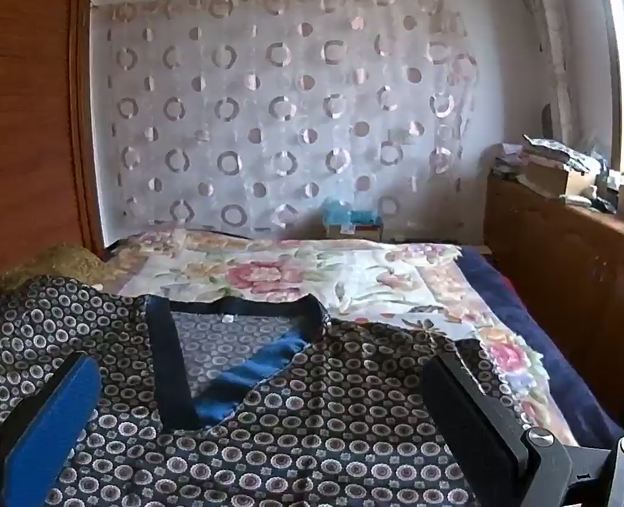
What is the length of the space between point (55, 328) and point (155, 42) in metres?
2.11

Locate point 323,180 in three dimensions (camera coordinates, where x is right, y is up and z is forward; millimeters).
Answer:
(66, 413, 2170)

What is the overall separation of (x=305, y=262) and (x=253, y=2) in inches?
60.30

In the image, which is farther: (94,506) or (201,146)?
(201,146)

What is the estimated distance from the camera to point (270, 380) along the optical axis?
362 millimetres

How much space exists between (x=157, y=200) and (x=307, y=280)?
4.641 feet

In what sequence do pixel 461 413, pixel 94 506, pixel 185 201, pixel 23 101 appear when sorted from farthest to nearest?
pixel 185 201 > pixel 23 101 > pixel 94 506 > pixel 461 413

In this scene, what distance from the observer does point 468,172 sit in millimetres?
2132

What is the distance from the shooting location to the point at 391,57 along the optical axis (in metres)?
1.92

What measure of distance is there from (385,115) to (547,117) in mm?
1048

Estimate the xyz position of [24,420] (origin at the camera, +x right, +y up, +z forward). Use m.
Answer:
(-0.065, -0.040, 0.064)

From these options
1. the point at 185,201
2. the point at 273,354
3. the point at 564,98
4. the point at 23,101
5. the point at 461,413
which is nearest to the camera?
the point at 461,413

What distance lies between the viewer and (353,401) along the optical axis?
13.10 inches

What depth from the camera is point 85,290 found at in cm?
43.3

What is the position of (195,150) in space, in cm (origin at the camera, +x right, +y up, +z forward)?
(-66.3, 60.0, 211.2)

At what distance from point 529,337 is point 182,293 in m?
1.00

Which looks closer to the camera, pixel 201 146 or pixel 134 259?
pixel 134 259

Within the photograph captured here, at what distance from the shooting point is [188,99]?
2012mm

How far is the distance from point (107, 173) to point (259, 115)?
3.411ft

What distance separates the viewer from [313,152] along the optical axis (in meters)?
2.12

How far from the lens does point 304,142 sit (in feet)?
6.89

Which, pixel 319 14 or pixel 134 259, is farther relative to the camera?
pixel 319 14

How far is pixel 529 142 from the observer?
164.3cm
